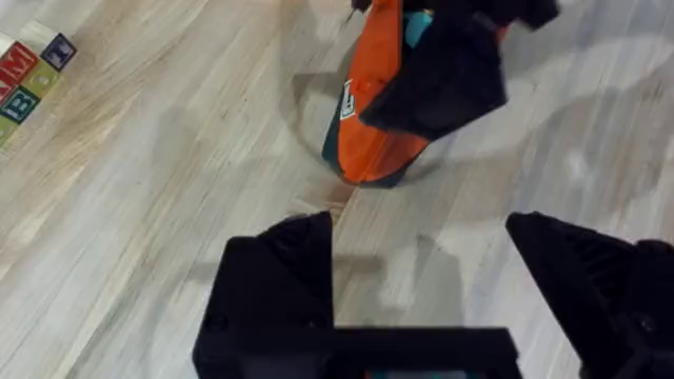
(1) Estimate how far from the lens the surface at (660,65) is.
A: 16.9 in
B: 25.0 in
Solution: A
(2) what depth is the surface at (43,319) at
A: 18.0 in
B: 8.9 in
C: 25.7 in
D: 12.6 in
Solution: D
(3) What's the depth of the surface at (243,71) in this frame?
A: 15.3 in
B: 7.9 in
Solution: A
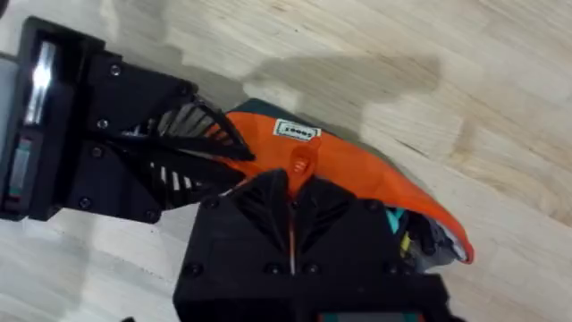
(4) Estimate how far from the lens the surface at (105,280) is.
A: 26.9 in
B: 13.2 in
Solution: B
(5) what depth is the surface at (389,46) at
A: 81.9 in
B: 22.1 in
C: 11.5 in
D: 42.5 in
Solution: C
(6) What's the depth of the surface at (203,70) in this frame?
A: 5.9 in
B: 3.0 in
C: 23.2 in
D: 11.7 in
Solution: D
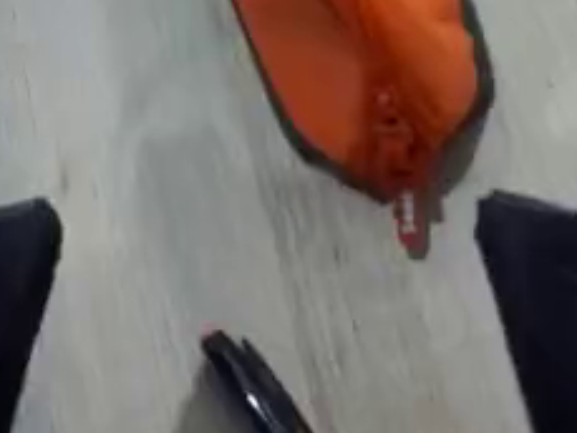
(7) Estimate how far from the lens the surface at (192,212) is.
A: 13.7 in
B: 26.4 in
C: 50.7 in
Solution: A
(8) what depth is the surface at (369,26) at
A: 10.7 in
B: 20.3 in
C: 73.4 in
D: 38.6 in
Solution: A
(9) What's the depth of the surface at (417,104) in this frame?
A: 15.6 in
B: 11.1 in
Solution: B
